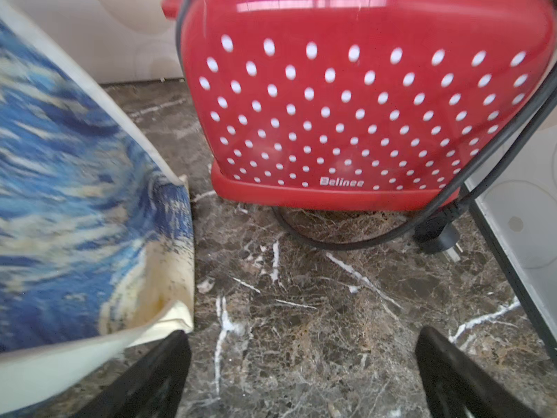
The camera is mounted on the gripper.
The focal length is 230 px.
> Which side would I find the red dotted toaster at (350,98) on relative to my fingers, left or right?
Right
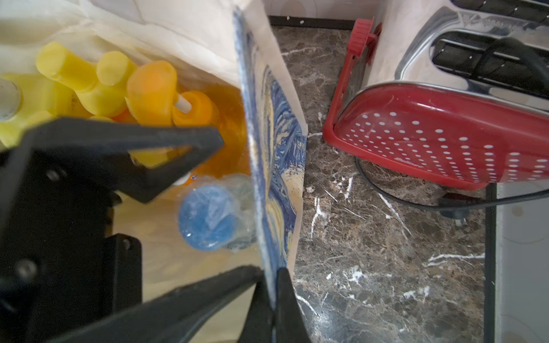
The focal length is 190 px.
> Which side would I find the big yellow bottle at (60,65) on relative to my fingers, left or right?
Left
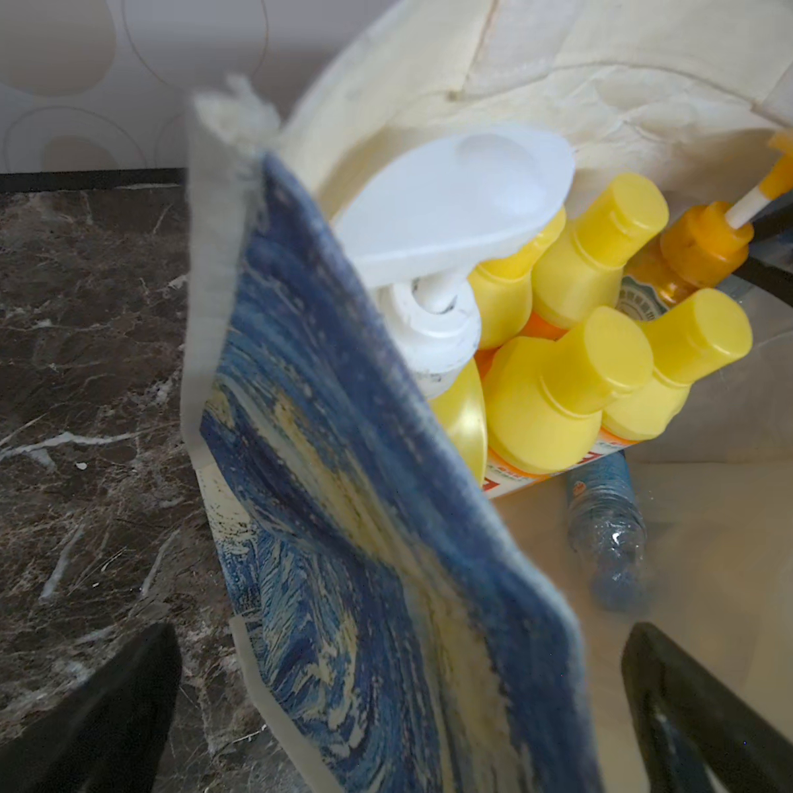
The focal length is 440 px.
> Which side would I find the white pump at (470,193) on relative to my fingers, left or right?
Right
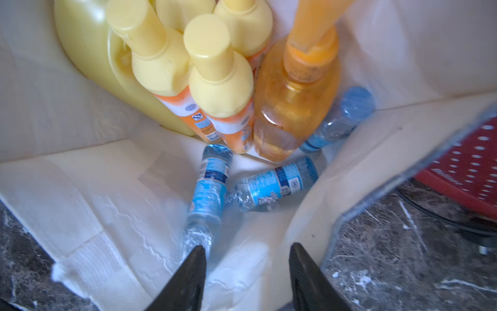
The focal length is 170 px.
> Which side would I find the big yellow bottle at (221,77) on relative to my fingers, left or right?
Left
